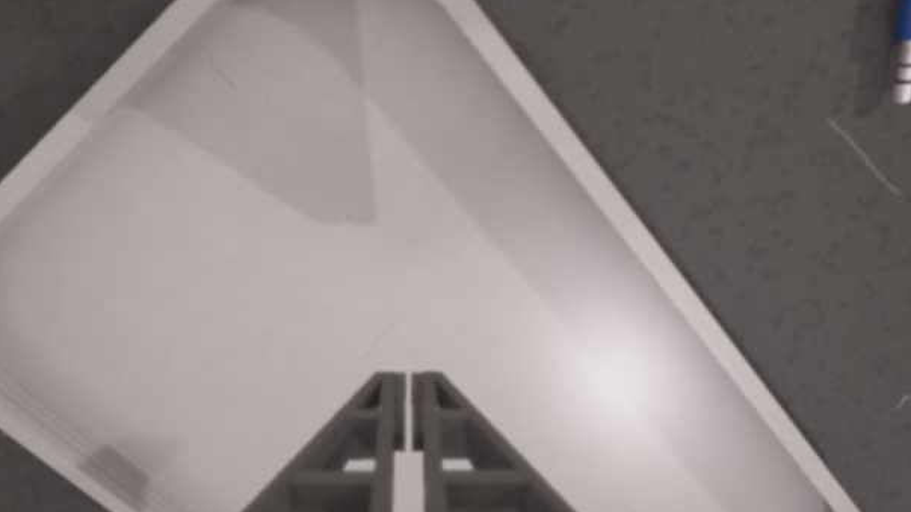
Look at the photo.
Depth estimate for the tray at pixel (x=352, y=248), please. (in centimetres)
It's roughly 15.6 centimeters from the lens.
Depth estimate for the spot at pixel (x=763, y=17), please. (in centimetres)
It's roughly 13.8 centimeters from the lens.
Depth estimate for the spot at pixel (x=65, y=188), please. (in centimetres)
It's roughly 15.1 centimeters from the lens.
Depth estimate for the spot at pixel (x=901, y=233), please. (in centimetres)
It's roughly 15.7 centimeters from the lens.
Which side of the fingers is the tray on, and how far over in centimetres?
Close to 1.4 centimeters left.
